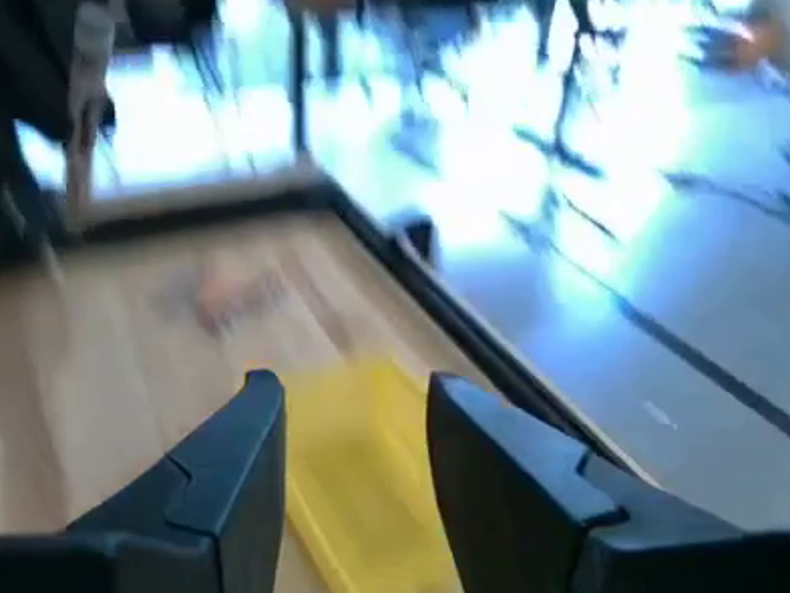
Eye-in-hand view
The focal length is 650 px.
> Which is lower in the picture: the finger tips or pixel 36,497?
Pixel 36,497.
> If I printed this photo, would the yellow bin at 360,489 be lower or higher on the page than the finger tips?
Lower.
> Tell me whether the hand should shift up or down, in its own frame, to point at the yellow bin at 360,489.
Down.
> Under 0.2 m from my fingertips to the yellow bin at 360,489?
No.
